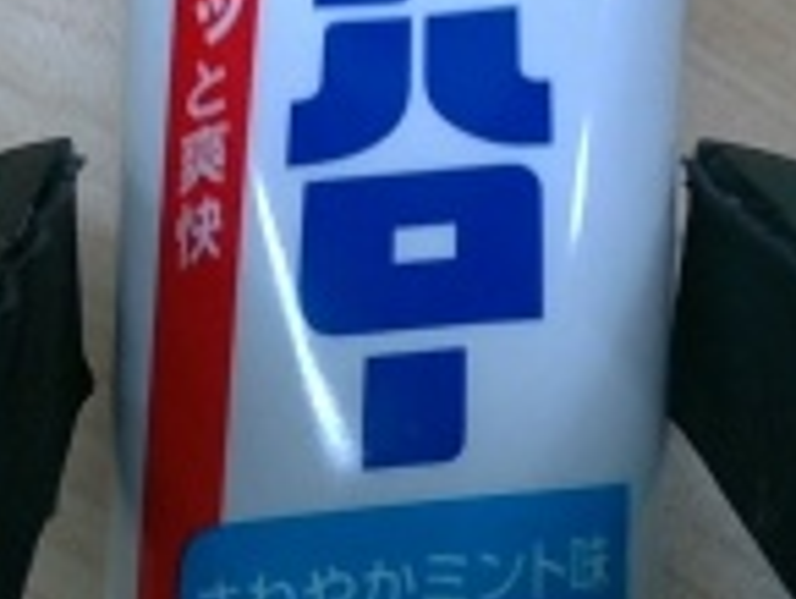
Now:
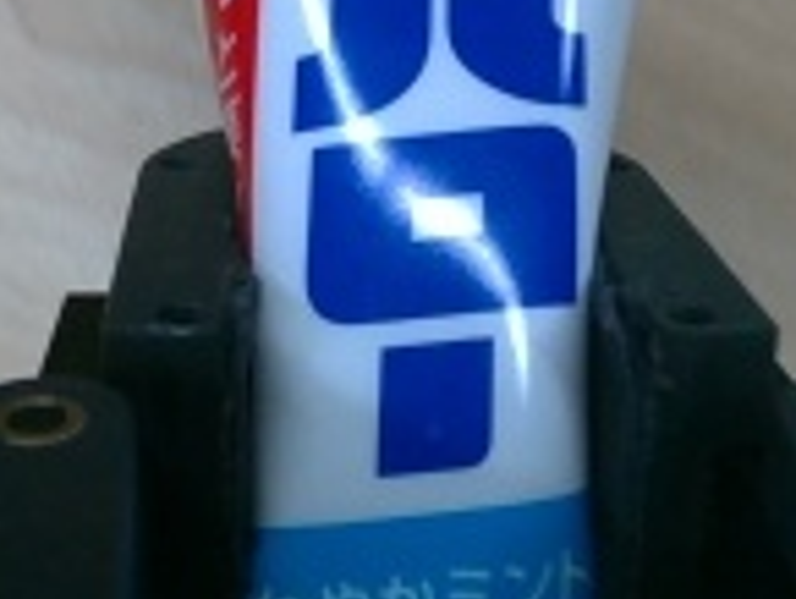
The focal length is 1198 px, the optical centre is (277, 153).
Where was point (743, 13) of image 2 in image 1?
out of view
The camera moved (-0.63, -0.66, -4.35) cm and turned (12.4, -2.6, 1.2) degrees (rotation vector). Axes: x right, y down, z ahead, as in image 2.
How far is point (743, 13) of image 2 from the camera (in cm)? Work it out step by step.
Same point in image 1: out of view, so can't triangulate
Depth by eye ≈ 17.8 cm
